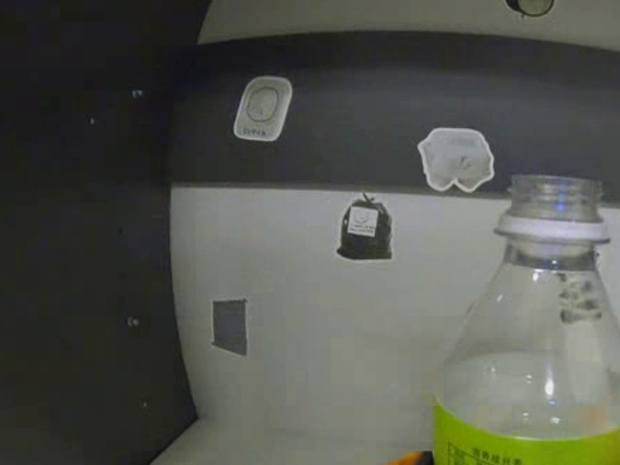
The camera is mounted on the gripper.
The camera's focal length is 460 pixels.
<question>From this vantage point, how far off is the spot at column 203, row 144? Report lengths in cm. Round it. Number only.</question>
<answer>31</answer>
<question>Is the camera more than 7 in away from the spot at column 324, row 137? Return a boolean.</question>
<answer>True</answer>
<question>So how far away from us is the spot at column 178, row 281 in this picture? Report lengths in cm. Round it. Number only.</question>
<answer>33</answer>
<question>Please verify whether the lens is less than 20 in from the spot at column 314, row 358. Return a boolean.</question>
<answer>True</answer>
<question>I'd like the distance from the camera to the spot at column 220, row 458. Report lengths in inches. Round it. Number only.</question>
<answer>12</answer>
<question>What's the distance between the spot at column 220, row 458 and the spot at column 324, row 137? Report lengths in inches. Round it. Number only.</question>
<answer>10</answer>
